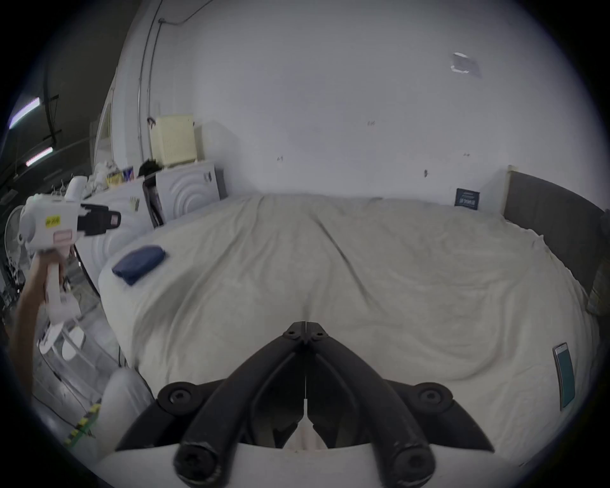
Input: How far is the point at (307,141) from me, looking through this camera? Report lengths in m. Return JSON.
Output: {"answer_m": 1.073}
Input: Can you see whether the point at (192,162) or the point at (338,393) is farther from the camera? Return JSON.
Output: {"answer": "point at (192,162)"}
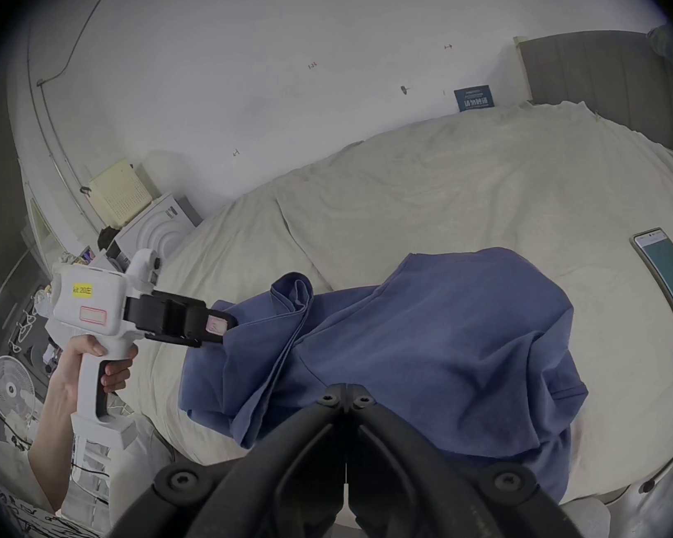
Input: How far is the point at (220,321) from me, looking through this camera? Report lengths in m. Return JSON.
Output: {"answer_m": 0.226}
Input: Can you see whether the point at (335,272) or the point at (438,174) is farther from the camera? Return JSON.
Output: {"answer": "point at (438,174)"}
